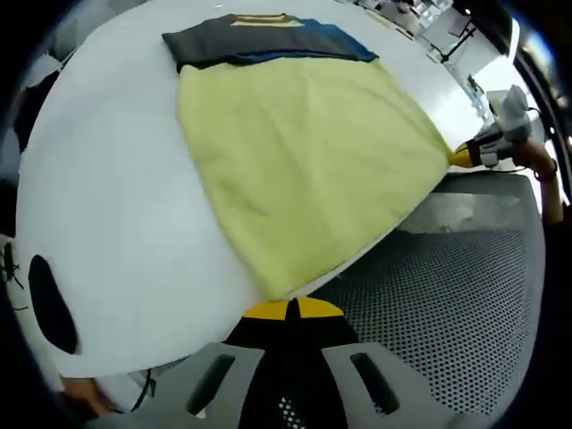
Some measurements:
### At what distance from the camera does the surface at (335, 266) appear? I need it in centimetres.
13.9 centimeters

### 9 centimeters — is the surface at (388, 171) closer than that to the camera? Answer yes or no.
No

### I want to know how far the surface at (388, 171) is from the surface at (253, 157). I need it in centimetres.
13.7 centimeters

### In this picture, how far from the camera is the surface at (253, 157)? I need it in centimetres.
13.8 centimeters

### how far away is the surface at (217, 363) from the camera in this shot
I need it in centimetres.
5.0 centimeters

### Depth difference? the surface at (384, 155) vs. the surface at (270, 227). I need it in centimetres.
5.0 centimeters

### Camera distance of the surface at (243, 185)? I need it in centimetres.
13.0 centimeters

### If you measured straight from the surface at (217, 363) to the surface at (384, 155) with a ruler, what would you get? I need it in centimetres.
21.9 centimeters

